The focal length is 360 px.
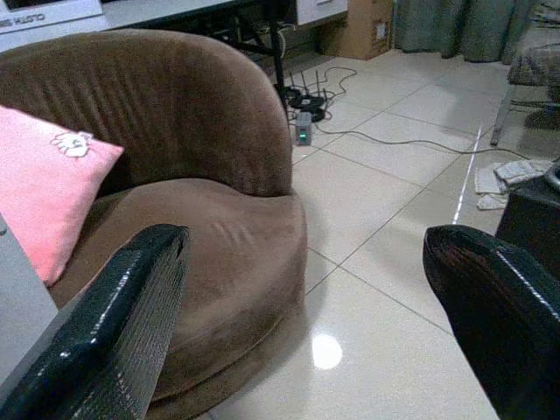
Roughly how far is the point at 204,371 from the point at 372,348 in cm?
41.8

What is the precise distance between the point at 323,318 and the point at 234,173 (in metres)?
0.443

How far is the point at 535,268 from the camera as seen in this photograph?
0.070m

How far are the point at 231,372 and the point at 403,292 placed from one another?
509 mm

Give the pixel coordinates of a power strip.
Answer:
(303,131)

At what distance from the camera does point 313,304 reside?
0.975 metres

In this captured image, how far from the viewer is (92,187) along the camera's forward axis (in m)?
0.746

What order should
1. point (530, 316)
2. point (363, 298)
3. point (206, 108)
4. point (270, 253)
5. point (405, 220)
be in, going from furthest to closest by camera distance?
point (405, 220)
point (363, 298)
point (206, 108)
point (270, 253)
point (530, 316)

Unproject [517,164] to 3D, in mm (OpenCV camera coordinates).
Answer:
(817, -151, 1215)

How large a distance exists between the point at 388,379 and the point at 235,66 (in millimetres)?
770

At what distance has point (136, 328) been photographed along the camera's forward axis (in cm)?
6.5

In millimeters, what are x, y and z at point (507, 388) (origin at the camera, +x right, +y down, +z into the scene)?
(46, 36, 71)

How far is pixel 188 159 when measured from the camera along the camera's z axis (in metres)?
0.893

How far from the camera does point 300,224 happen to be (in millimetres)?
766

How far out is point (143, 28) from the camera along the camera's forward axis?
3.373 feet

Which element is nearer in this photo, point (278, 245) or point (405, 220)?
point (278, 245)

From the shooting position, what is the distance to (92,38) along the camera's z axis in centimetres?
86.6

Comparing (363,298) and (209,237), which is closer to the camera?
(209,237)
